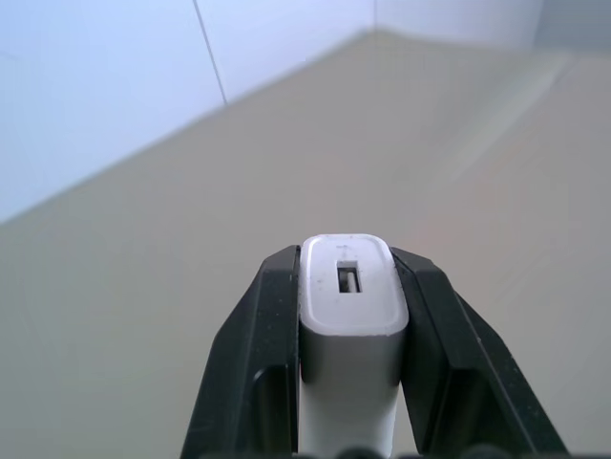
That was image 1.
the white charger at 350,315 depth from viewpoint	2.8 in.
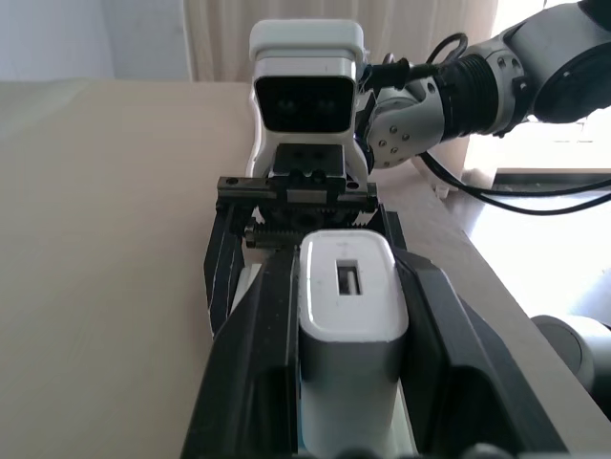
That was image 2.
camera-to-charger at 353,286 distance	3.3 in.
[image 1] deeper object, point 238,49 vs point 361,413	Point 238,49.
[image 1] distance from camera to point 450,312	2.7 in.
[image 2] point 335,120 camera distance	7.0 in.
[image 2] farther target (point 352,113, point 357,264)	Point 352,113.
